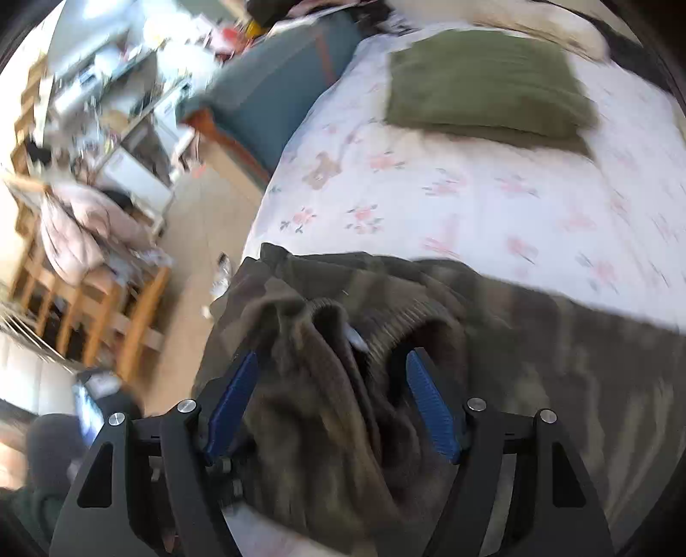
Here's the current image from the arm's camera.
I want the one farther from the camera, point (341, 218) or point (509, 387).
point (341, 218)
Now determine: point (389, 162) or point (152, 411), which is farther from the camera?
point (152, 411)
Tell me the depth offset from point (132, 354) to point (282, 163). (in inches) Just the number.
-25
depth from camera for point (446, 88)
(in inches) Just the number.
10
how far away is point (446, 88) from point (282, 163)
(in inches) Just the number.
11
